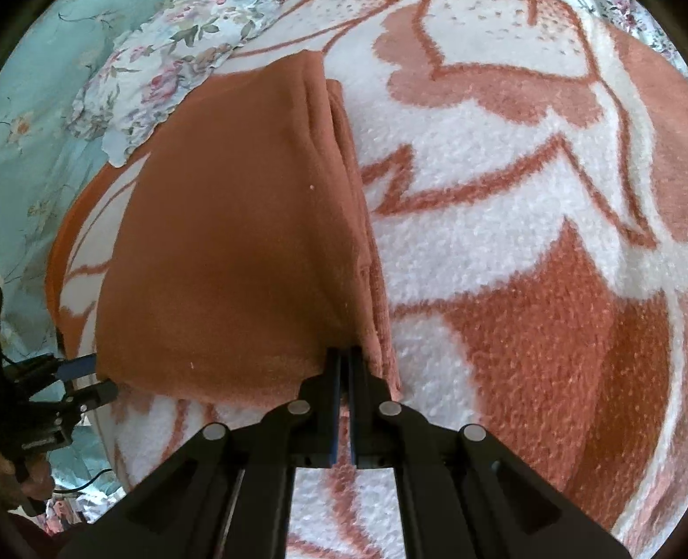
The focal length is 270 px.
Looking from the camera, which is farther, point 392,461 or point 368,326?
point 368,326

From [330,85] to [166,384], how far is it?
0.857 ft

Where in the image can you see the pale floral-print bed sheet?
[140,79]

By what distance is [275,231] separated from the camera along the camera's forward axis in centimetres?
12.9

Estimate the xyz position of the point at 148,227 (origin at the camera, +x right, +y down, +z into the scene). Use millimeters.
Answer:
(-153, -42, 169)

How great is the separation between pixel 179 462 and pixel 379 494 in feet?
0.313

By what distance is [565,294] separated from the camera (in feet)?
0.335

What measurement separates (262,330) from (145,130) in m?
0.502

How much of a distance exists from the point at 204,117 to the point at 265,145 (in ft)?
0.428

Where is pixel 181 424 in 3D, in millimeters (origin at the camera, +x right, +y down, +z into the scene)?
(-113, 100, 143)

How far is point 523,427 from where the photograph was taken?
0.089 metres

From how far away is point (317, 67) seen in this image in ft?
0.535

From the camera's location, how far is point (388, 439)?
2.72 inches

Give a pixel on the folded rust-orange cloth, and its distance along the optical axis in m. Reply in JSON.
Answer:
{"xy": [224, 242], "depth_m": 0.137}

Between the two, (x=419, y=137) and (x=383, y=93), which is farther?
(x=383, y=93)

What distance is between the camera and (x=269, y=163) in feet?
0.470

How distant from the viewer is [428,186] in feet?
0.479

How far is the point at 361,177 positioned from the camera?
162mm

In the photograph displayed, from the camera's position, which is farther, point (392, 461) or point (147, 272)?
point (147, 272)
